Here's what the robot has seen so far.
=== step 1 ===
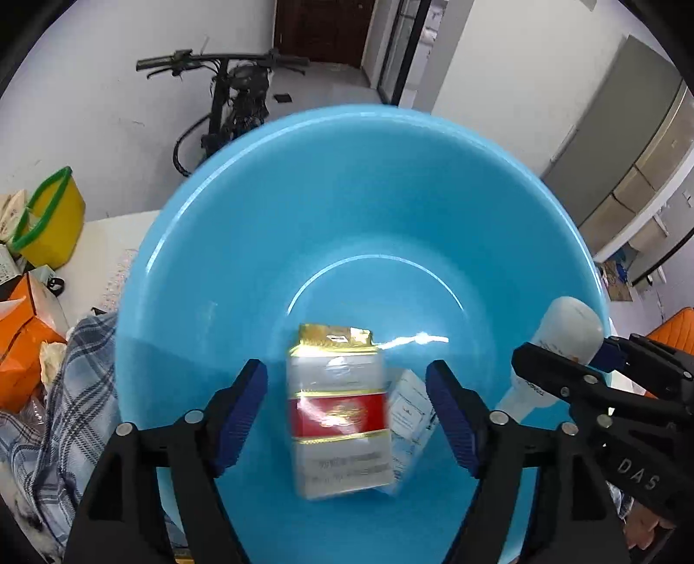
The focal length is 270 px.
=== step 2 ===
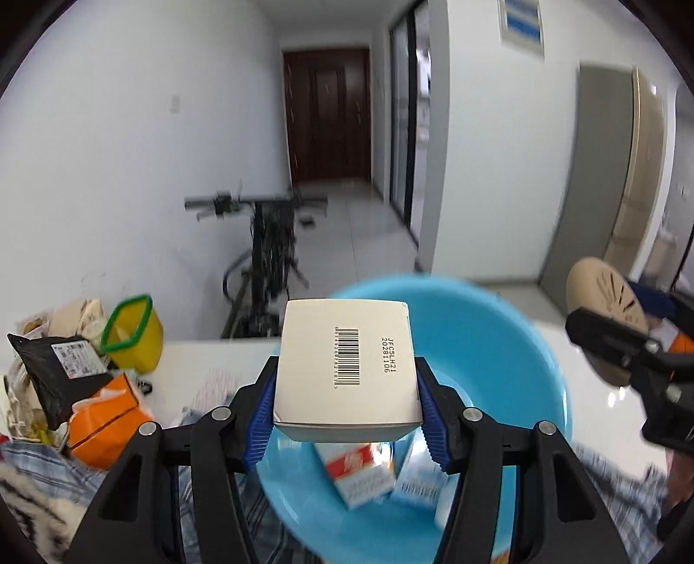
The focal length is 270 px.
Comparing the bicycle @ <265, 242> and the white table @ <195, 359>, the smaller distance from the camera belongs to the white table.
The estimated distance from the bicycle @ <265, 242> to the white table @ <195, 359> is fifty-seven centimetres.
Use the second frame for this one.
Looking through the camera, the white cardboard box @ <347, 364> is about ten centimetres away.
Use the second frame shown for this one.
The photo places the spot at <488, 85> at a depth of ninety-two centimetres.
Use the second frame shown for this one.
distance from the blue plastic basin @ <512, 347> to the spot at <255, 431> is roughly twenty-eight centimetres
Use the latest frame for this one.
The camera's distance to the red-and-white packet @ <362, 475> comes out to twenty-two centimetres.
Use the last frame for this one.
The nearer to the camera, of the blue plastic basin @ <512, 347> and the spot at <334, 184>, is the blue plastic basin @ <512, 347>.
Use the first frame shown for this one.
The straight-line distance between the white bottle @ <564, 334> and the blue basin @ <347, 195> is sixteen centimetres.
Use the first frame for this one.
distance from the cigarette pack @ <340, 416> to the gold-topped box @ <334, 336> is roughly six centimetres
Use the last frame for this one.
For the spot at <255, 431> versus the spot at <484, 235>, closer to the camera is the spot at <255, 431>.
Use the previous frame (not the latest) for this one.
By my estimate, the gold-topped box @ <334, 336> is nineteen centimetres from the camera.
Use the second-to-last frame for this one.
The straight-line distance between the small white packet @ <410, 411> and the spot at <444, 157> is eighteen centimetres.
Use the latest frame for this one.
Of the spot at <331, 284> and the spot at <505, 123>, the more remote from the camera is the spot at <331, 284>.
